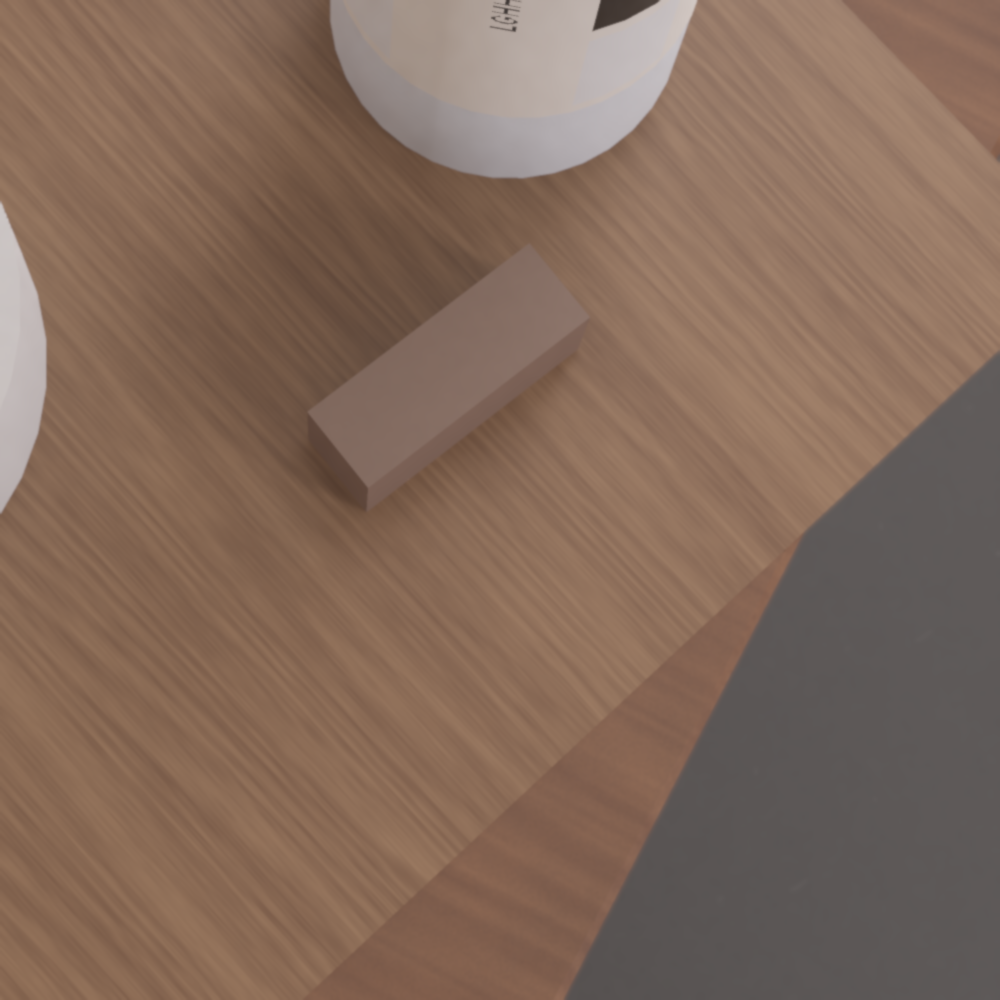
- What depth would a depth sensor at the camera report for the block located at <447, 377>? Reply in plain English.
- Roughly 54.2 cm from the viewpoint.
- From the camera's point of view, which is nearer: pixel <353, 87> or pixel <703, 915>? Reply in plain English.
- Pixel <353, 87> is closest.
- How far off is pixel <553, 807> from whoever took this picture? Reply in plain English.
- Roughly 55.4 cm.
